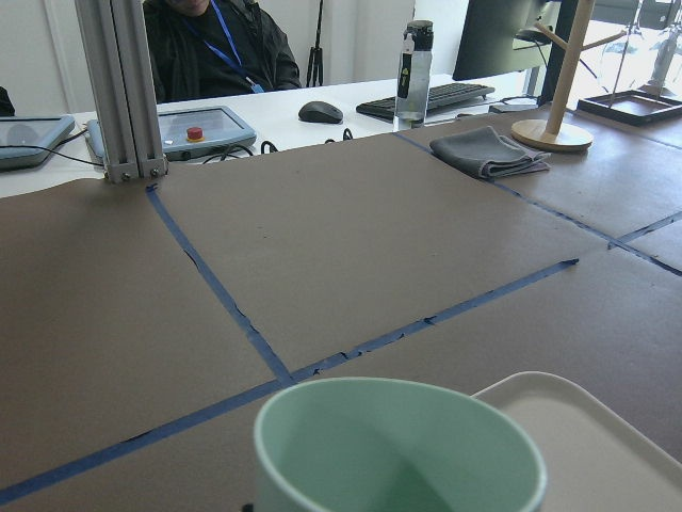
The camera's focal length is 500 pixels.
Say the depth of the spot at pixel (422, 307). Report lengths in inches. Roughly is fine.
Roughly 16 inches from the viewpoint.
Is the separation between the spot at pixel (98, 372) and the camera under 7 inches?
No
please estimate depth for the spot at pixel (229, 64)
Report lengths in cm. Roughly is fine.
Around 155 centimetres.
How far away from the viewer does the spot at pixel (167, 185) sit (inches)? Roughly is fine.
Around 24 inches.
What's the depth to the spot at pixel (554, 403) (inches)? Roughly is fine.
Estimated at 13 inches.
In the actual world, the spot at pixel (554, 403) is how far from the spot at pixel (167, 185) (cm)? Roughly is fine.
Estimated: 48 centimetres.
